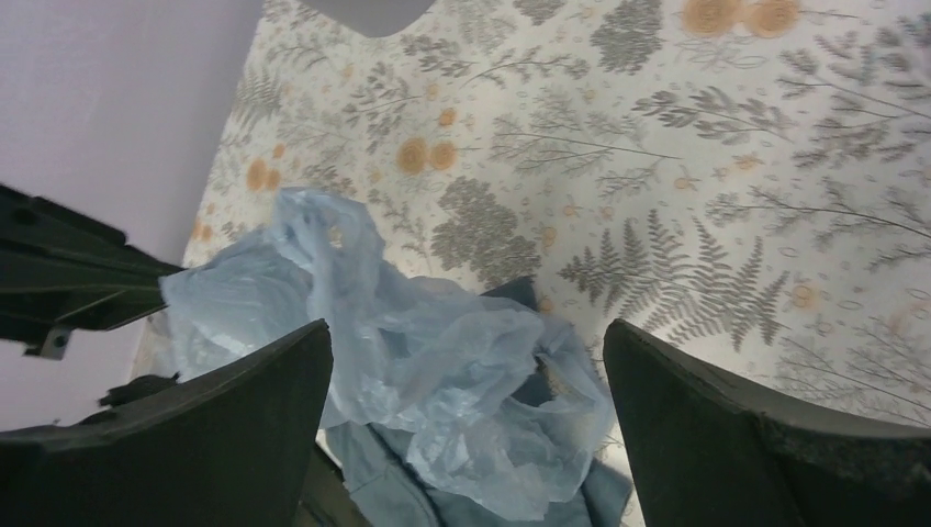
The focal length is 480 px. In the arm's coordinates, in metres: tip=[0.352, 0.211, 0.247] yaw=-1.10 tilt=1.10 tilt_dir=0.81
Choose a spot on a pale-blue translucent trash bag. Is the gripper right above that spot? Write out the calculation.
Pale-blue translucent trash bag: at (440, 348)
Going straight down, the gripper lands at: (654, 325)
Error right in the image ≈ -0.053 m
Error up in the image ≈ -0.010 m
Image right, in the arm's axes = (cos(yaw), sin(yaw)) = (cos(-1.10), sin(-1.10)) = (0.454, -0.891)
Image up, in the arm's axes = (-sin(yaw), cos(yaw)) = (0.891, 0.454)
Move = error right × image right + error up × image up = -0.053 × (0.454, -0.891) + (-0.010) × (0.891, 0.454) = (-0.033, 0.043) m
Target = tip + move = (0.352, 0.211) + (-0.033, 0.043) = (0.319, 0.254) m
Distance to move = √((-0.033)² + 0.043²) = 0.054 m
Lined up (within 0.02 m)? 0.054 ≥ 0.02, so no
